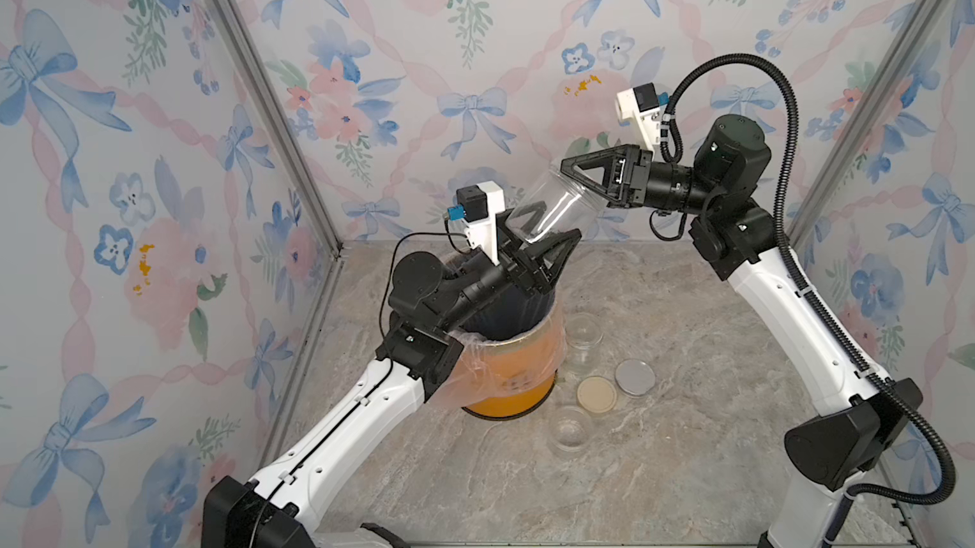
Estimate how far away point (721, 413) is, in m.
0.947
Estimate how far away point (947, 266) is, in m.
0.797
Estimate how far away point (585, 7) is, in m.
0.849
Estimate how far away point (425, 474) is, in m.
0.868
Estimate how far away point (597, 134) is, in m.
1.036
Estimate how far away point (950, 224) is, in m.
0.791
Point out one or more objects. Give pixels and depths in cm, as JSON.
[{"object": "glass jar with tea leaves", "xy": [583, 331], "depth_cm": 93.7}, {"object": "beige jar lid", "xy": [595, 394], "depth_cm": 95.8}, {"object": "grey metal jar lid", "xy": [632, 377], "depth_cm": 99.2}, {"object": "orange trash bin", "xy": [518, 378], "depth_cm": 82.2}]
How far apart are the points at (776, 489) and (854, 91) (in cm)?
79.0
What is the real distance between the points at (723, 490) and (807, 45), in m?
0.831
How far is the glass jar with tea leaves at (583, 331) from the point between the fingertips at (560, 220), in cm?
37.2
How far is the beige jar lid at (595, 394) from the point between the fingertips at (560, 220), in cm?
46.5
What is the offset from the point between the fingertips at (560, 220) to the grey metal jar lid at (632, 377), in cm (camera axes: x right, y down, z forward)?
16.9, 26.8, 38.2
